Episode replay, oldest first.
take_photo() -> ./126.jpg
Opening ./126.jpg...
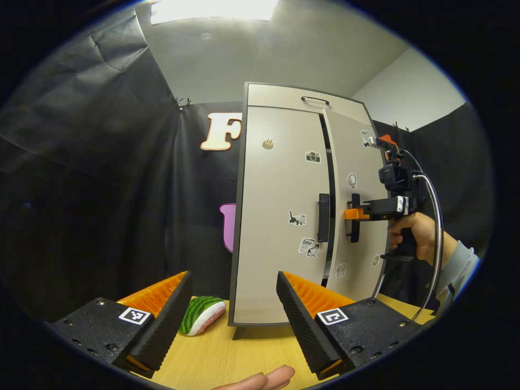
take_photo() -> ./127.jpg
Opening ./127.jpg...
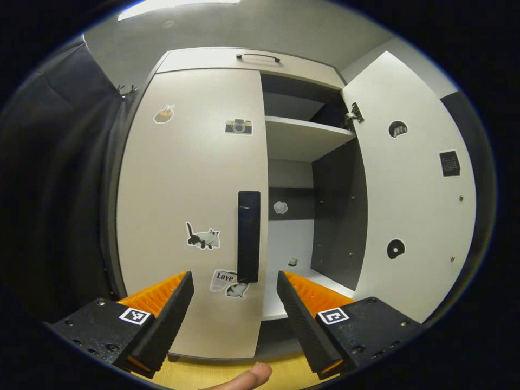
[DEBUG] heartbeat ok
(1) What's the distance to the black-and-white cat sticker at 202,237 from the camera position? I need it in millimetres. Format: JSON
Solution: {"estimate_mm": 239}
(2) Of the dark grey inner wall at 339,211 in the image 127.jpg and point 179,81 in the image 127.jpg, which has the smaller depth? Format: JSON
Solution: {"estimate": "point 179,81 in the image 127.jpg"}
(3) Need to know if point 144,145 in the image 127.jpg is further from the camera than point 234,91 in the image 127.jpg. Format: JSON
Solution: {"estimate": false}
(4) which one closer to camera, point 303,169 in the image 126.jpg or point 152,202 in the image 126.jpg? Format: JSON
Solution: {"estimate": "point 303,169 in the image 126.jpg"}
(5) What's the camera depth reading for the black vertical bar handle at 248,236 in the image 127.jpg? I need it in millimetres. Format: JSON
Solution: {"estimate_mm": 226}
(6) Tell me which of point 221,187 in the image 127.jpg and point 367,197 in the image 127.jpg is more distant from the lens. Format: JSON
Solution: {"estimate": "point 367,197 in the image 127.jpg"}
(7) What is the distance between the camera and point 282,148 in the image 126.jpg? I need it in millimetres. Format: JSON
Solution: {"estimate_mm": 491}
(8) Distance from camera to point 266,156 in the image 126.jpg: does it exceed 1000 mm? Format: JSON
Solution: {"estimate": false}
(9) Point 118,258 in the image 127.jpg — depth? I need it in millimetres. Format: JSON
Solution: {"estimate_mm": 200}
